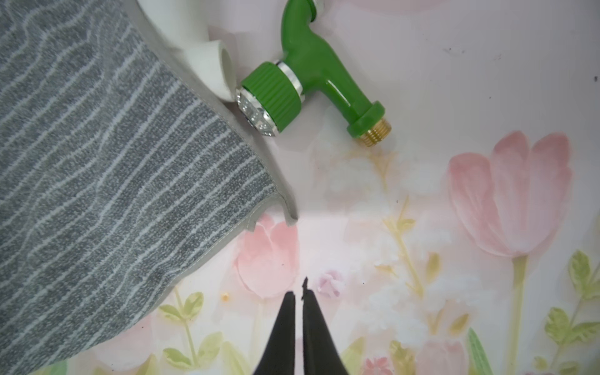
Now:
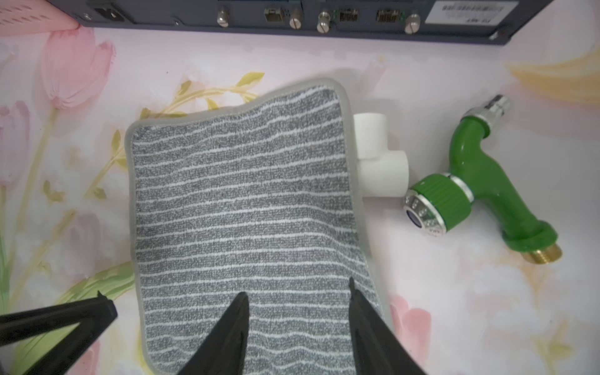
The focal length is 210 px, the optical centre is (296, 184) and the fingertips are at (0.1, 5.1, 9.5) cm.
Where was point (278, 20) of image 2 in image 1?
out of view
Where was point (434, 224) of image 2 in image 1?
[263, 123]
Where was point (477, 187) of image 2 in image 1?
[306, 74]
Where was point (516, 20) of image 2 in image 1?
out of view
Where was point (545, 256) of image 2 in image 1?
[376, 134]
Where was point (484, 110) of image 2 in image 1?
out of view
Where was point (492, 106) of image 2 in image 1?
out of view
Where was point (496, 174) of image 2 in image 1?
[325, 55]
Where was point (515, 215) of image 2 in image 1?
[348, 98]
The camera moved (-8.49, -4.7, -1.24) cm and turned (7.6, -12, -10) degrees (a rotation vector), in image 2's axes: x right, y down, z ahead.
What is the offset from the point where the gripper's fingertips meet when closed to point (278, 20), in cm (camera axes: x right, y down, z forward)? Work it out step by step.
Same point in image 1: out of view, so can't triangulate
Estimated depth: about 18.6 cm
Right of the camera: about -1.6 cm
Down from the camera: about -13.5 cm
Offset = (right, down, depth) - fingertips = (-1.6, -13.5, 18.6) - (0.1, 5.1, 9.5) = (-1.7, -18.6, 9.1) cm
Would closing now pinch that exact spot? no
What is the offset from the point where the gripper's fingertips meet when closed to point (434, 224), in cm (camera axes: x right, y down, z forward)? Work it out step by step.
Same point in image 1: (263, 123)
Lens distortion: small
With the camera's turn undone = (263, 123) rotated by (-7.6, 12, 10) degrees = (316, 152)
Parallax in x = 316 - 434 = -118 px
Pixels from centre = 316 - 296 = 20 px
Depth = (focal length * move right - pixels from centre * move ahead) / parallax = (210 * (-8.49) - 20 * (-1.24)) / (-118) = (-1782.9 - (-24.8)) / (-118) = -1758.1 / (-118) = 14.9 cm
Right of the camera = (x - centre x) * depth / focal length = (434 - 296) * 14.9 / 210 = 9.8 cm
Down from the camera = (y - centre y) * depth / focal length = (224 - 184) * 14.9 / 210 = 2.8 cm
Offset = (right, down, depth) - fingertips = (9.8, 2.8, 14.9) - (0.1, 5.1, 9.5) = (9.7, -2.3, 5.4) cm
Would closing now pinch that exact spot? no
